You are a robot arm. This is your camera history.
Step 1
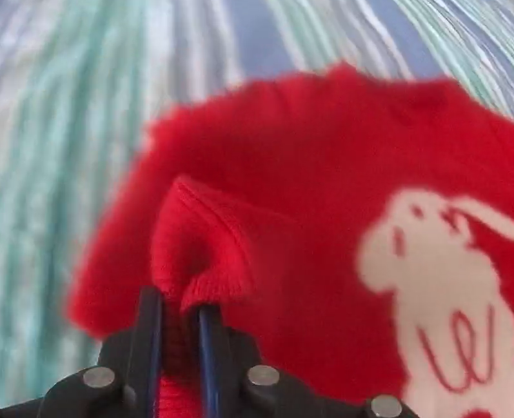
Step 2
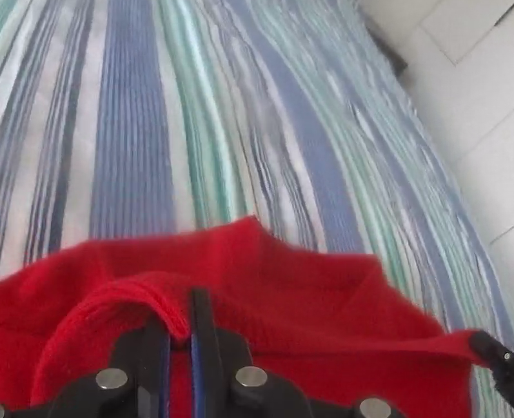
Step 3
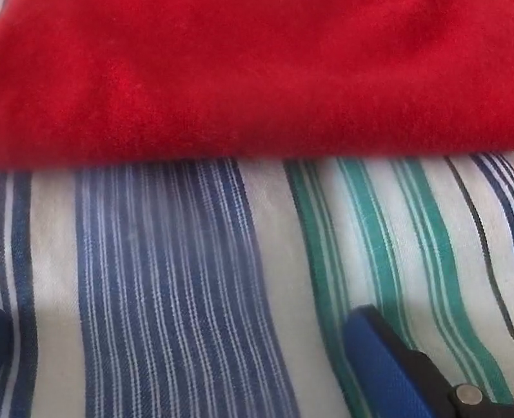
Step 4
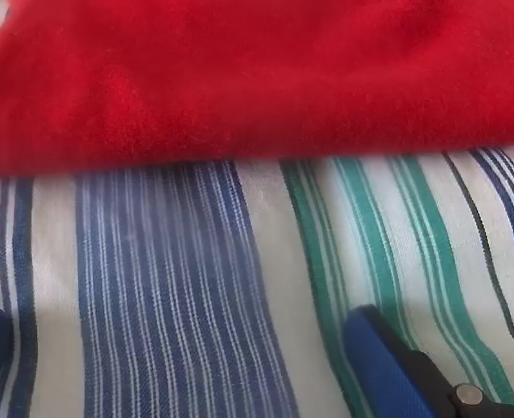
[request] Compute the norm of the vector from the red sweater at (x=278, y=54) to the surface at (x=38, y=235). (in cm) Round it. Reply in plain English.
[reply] Estimated: 10 centimeters.
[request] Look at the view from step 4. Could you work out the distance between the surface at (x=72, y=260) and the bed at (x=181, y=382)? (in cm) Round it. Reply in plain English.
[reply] Close to 4 centimeters.
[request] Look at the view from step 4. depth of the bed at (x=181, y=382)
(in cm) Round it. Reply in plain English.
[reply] I'd estimate 8 centimeters.
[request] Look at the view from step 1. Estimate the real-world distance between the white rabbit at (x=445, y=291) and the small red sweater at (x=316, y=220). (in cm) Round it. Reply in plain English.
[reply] About 11 centimeters apart.
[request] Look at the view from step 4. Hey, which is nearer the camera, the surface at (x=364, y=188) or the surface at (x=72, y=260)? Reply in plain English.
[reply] The surface at (x=72, y=260) is closest.
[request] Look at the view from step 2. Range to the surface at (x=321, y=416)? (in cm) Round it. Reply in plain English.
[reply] It's roughly 7 centimeters from the lens.
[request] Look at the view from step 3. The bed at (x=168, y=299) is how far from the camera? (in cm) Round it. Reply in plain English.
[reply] Roughly 9 centimeters.
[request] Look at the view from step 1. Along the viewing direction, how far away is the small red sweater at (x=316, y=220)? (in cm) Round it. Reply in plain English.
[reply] Somewhere near 25 centimeters.
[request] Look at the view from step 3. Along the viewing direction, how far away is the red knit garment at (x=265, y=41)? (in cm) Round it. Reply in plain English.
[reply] 14 centimeters or so.
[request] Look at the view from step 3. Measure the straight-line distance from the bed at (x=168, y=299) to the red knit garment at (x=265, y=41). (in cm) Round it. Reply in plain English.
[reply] Close to 10 centimeters.
